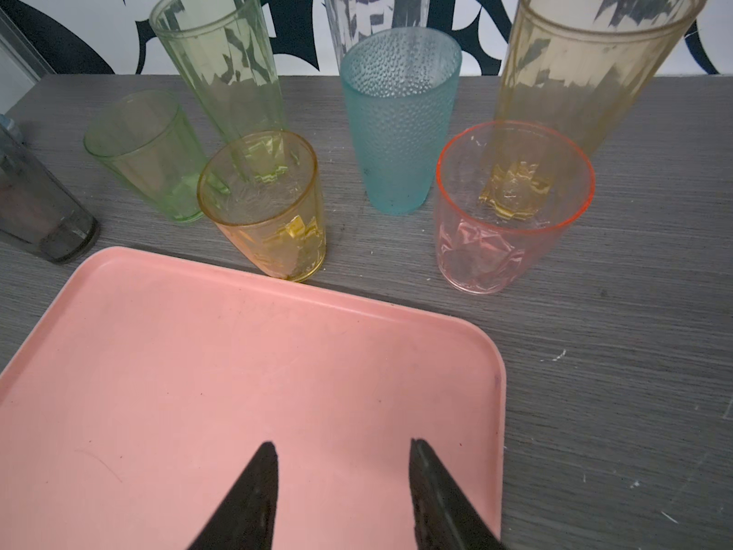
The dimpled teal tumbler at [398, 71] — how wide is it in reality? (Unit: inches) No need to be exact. 3 inches
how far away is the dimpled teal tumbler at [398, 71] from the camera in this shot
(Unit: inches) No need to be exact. 9 inches
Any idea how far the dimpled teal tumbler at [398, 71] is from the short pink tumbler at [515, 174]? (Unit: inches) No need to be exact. 4 inches
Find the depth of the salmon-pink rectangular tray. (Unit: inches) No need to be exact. 10 inches
